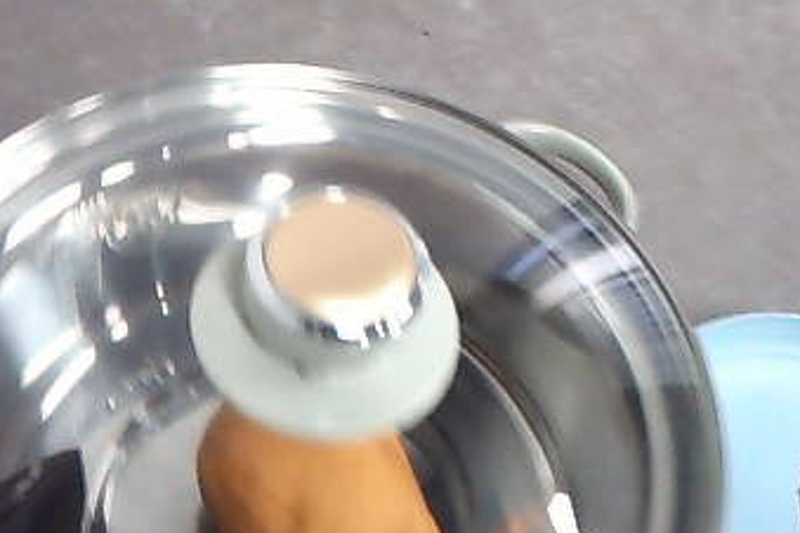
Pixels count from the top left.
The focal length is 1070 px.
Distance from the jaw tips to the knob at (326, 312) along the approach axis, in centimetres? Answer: 12.3 centimetres
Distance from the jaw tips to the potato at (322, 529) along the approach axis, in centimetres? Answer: 15.4 centimetres
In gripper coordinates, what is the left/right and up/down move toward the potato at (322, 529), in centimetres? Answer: left: 3.7 centimetres, down: 11.3 centimetres
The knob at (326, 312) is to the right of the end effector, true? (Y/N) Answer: N
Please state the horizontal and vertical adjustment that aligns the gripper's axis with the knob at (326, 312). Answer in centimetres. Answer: left: 3.0 centimetres, down: 3.0 centimetres
